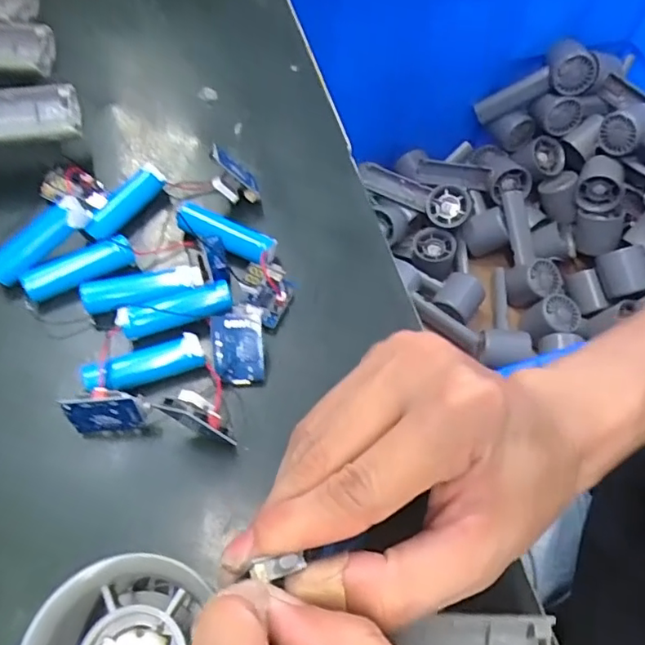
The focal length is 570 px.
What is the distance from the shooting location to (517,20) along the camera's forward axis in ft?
2.32

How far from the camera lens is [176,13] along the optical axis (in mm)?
375

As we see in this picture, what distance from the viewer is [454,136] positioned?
0.92 metres

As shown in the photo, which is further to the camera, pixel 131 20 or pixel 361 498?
pixel 131 20

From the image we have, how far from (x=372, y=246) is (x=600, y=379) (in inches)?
4.75

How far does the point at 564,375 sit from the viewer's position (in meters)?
0.24

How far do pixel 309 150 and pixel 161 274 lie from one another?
11.9 cm

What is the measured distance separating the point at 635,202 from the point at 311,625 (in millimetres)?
764

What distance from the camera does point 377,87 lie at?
0.84 metres

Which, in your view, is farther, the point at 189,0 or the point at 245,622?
the point at 189,0

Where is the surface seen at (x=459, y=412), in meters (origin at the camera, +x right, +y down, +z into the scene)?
(0.038, 0.025, 0.157)

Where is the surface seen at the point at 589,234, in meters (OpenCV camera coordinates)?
(0.364, -0.119, 0.773)

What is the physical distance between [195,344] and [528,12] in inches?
26.42

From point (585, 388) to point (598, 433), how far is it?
0.076 feet

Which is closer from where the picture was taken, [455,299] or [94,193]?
[94,193]

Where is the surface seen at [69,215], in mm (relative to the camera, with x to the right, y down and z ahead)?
(-117, -50, 263)

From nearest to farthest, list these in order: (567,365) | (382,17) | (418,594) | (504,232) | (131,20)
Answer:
(418,594) < (567,365) < (131,20) < (382,17) < (504,232)

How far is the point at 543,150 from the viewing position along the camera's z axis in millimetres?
786

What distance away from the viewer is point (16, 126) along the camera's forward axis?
0.981ft

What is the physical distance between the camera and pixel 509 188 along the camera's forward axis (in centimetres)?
78.2

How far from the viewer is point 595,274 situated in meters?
0.74

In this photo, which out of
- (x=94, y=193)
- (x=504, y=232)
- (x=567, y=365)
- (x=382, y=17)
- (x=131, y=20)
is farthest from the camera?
(x=504, y=232)

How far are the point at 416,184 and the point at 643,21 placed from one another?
0.35 metres
